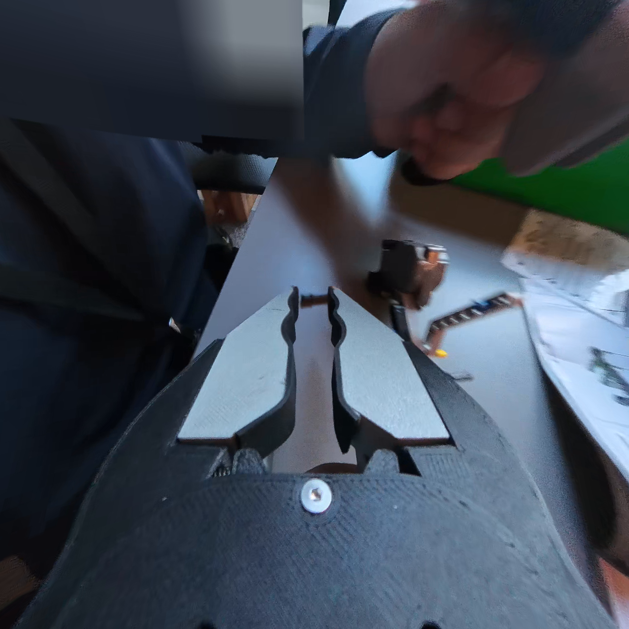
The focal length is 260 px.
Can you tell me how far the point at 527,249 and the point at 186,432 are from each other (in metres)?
0.306

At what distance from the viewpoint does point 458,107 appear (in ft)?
0.439

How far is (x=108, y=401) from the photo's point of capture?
17.6cm

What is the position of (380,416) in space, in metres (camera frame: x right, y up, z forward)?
(0.017, -0.027, 0.069)

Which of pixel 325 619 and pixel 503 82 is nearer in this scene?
pixel 325 619

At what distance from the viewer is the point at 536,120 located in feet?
0.356

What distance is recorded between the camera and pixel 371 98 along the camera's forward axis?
176 millimetres

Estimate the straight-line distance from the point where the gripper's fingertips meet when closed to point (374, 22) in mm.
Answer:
171

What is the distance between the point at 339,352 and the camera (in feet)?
0.298

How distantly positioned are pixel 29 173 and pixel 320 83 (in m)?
0.191

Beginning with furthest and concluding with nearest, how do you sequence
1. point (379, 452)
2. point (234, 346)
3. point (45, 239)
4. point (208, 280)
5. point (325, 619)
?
point (208, 280), point (45, 239), point (234, 346), point (379, 452), point (325, 619)

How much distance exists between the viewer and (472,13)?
0.109 m

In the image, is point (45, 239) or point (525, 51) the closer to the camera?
point (525, 51)

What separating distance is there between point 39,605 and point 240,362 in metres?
0.057

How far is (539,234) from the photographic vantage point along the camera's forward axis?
0.257m

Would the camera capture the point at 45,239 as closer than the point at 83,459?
Yes

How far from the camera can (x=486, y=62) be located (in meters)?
0.111

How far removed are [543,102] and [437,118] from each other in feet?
0.177

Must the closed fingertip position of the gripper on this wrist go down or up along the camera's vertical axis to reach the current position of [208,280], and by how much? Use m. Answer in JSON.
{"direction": "up", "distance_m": 0.022}

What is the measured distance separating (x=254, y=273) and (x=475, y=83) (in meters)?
0.167

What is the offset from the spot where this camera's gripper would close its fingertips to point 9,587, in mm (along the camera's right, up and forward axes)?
(-340, -319, 142)

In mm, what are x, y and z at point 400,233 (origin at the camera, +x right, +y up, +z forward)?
(79, 75, 244)

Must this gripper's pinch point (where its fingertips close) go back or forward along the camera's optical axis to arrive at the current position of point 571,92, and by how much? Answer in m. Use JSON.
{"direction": "back", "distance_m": 0.060}

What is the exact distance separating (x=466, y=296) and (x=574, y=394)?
0.304ft

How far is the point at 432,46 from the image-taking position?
12.9 centimetres

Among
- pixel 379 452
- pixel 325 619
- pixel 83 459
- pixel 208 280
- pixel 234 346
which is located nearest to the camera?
pixel 325 619

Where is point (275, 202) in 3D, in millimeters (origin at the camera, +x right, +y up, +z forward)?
(-37, 105, 249)
